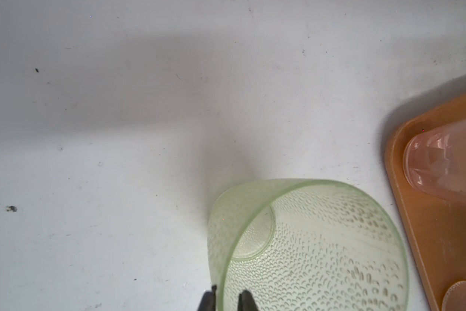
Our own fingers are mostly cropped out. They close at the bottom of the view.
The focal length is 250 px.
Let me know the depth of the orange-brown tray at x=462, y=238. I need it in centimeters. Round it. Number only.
24
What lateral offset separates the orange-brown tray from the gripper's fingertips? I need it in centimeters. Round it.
right 23
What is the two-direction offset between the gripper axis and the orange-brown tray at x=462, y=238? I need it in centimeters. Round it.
right 23, then down 9
